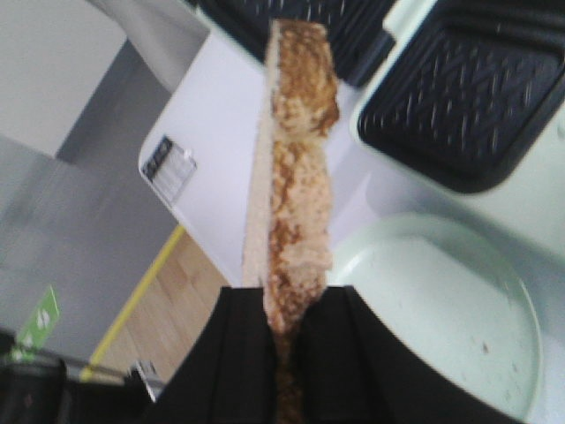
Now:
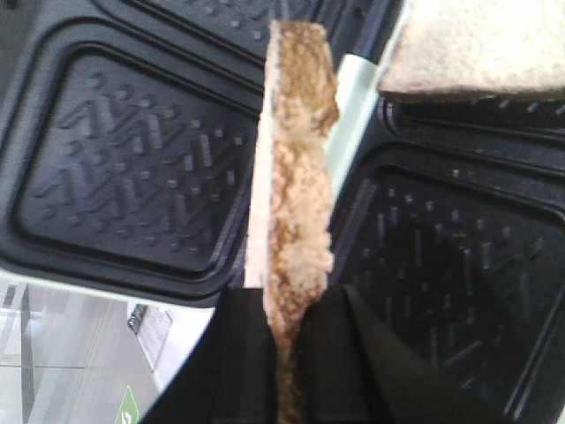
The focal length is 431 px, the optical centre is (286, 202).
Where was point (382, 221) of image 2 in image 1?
[434, 64]
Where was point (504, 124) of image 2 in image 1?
[519, 11]
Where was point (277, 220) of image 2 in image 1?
moved
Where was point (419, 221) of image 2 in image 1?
[459, 62]
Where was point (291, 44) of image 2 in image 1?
moved
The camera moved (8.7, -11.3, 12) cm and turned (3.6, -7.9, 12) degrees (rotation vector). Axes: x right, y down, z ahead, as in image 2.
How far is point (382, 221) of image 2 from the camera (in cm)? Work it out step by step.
Same point in image 1: (434, 64)
Lens distortion: small
With the camera's turn undone = (434, 64) rotated by (-3.6, 7.9, -12) degrees = (469, 52)
Shift in y = 52 − 221 = -169 px
Pixels from centre = 52 − 202 = -150 px
Depth = (focal length × move down − pixels from centre × move ahead) / shift = (431 × (-11.3) − (-150) × 12) / (-169) = (-4870.3 − (-1800)) / (-169) = -3070.3 / (-169) = 18.2 cm
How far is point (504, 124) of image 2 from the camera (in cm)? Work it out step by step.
Same point in image 1: (519, 11)
Lens distortion: small
With the camera's turn undone = (519, 11) rotated by (-3.6, 7.9, -12) degrees = (547, -24)
Shift in y = -24 − 124 = -148 px
Pixels from centre = -24 − 202 = -226 px
Depth = (focal length × move down − pixels from centre × move ahead) / shift = (431 × (-11.3) − (-226) × 12) / (-148) = (-4870.3 − (-2712)) / (-148) = -2158.3 / (-148) = 14.6 cm
